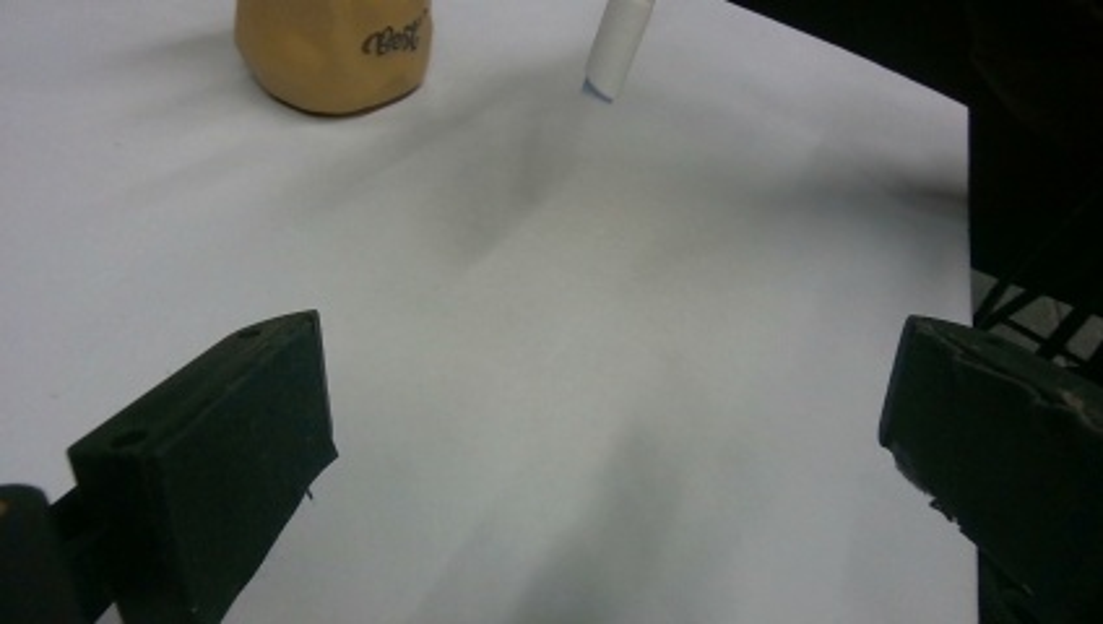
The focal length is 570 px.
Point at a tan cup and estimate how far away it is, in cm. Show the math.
Position in the image: (334, 53)
Edges: (245, 57), (427, 57)
Size in the image = 427 - 245 = 182 px
Real size ≈ 7.7 cm
Depth = focal length × real size / size in the image = 570 × 7.7 / 182 = 24.1 cm
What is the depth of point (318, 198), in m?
0.21
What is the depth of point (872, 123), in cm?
38.3
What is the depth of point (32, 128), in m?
0.20
